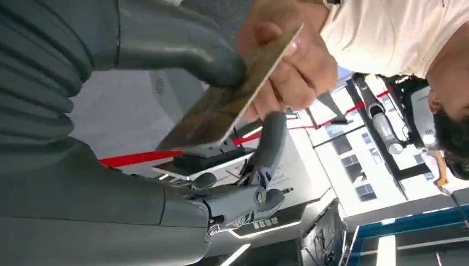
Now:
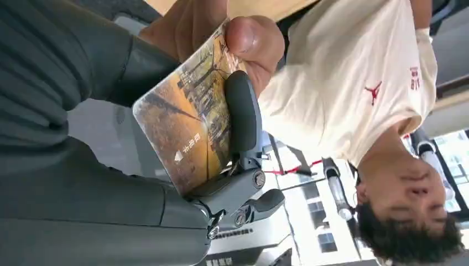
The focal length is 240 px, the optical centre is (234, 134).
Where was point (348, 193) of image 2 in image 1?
[396, 127]
